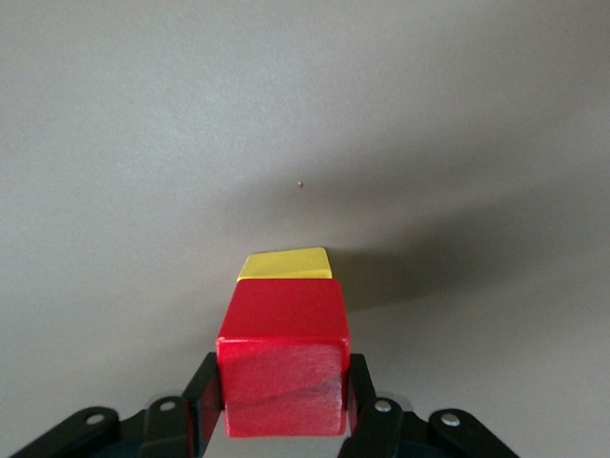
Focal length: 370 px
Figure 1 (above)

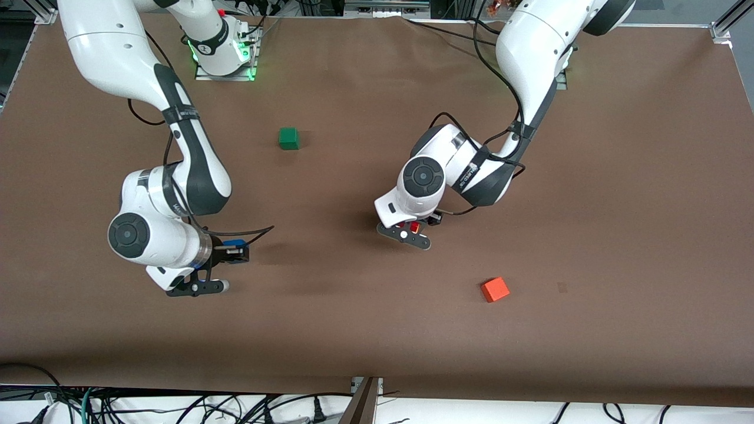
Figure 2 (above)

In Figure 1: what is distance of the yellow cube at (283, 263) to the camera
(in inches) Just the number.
8.5
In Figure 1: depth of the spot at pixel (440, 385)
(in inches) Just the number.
10.5
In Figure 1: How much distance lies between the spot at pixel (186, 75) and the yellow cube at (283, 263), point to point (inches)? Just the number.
4.9
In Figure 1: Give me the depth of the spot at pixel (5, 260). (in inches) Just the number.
9.2
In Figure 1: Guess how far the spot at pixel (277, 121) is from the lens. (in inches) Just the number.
8.8
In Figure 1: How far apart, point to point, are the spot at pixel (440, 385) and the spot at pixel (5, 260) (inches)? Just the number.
12.0
